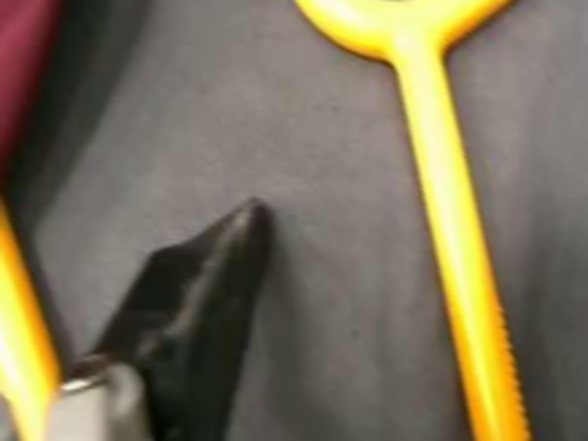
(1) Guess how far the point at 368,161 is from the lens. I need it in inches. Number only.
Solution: 5.7
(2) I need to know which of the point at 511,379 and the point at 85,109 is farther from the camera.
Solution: point at 85,109
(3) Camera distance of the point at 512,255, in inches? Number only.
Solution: 5.4
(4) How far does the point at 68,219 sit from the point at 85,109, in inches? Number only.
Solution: 0.9
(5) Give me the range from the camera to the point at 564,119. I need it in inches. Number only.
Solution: 5.7
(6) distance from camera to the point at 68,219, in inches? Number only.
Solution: 5.9
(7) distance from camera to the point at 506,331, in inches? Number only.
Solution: 5.3
